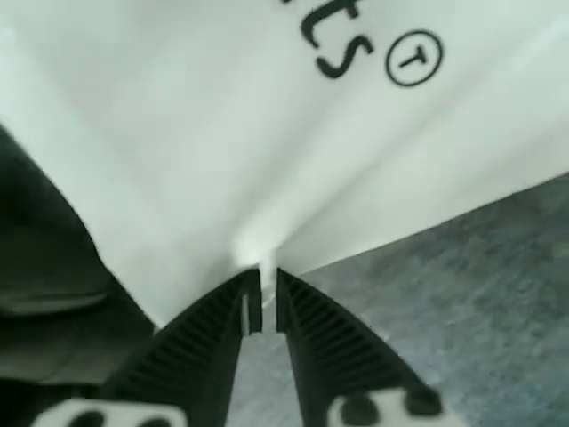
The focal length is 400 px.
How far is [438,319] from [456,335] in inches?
0.58

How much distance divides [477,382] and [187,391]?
156 millimetres

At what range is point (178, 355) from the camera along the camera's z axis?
0.095 m

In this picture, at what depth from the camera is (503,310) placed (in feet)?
0.520

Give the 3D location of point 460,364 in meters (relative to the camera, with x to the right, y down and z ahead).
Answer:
(0.080, 0.066, 0.177)

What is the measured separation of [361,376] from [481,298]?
0.087 m

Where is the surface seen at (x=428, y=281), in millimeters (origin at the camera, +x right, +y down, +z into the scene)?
(55, 25, 146)

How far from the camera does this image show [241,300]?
11.7 centimetres

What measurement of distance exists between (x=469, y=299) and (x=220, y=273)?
93 millimetres

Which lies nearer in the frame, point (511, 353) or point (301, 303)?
point (301, 303)

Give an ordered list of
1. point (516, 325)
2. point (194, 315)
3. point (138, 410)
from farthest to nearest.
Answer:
1. point (516, 325)
2. point (194, 315)
3. point (138, 410)

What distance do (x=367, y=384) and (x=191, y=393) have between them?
0.123 ft

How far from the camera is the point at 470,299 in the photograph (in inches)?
6.01

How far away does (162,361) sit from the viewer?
0.093m

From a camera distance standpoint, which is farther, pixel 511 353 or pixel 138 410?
pixel 511 353

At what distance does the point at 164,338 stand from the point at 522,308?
0.451 ft

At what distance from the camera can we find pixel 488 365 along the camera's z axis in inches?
7.09

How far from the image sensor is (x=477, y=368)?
181 millimetres

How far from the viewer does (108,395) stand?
0.083m

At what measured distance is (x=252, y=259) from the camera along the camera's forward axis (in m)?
0.140

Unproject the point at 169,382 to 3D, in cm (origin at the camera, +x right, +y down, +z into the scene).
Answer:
(-2.3, 3.7, 8.8)

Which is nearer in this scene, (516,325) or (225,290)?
(225,290)

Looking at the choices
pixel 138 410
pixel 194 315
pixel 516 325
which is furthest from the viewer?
pixel 516 325
